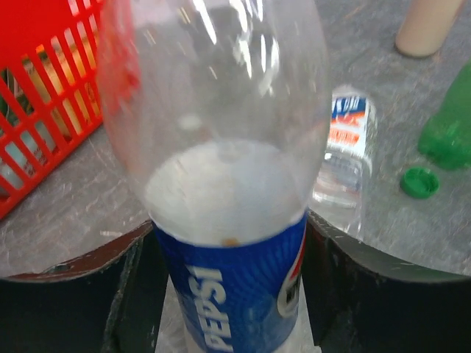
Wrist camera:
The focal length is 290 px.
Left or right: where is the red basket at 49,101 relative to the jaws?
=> Left
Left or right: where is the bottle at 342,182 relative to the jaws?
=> Right
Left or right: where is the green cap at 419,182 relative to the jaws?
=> Right
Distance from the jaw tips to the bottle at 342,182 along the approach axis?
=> About 4.3 cm
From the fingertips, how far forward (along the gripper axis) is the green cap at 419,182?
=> About 9.0 cm
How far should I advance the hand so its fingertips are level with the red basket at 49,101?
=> About 13.0 cm
